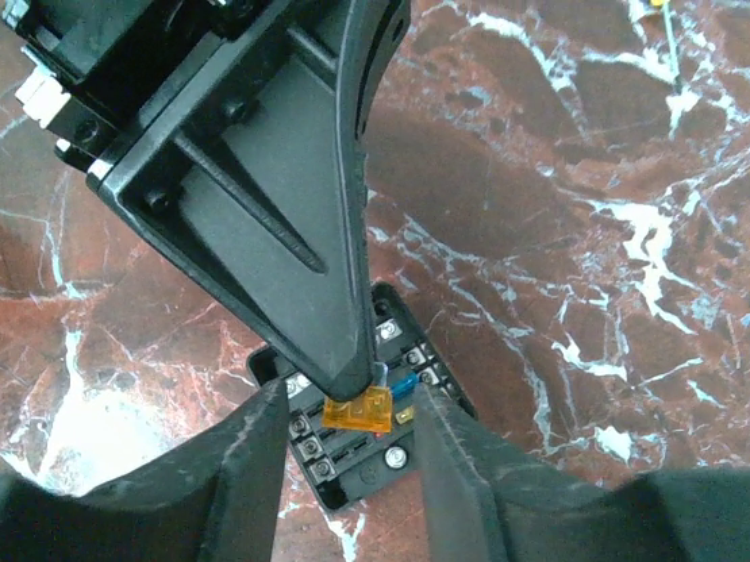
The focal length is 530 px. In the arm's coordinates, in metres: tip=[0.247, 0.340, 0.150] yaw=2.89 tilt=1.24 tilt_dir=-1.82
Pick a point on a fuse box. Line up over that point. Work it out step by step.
Fuse box: pixel (341, 469)
Spot straight below the gripper: (346, 449)
Gap right in the picture ≈ -0.003 m
Gap up in the picture ≈ -0.010 m
Picture right, in the arm's axes = (cos(yaw), sin(yaw)) = (cos(2.89), sin(2.89)) = (-0.969, 0.249)
Picture up, in the arm's axes = (-sin(yaw), cos(yaw)) = (-0.249, -0.969)
Move = gap right × picture right + gap up × picture up = -0.003 × (-0.969, 0.249) + (-0.010) × (-0.249, -0.969) = (0.005, 0.009) m
Target = tip + move = (0.247, 0.340) + (0.005, 0.009) = (0.252, 0.349) m
Distance to move = √(0.005² + 0.009²) = 0.010 m
Lined up to begin with (within 0.02 m)? 0.010 < 0.02, so yes
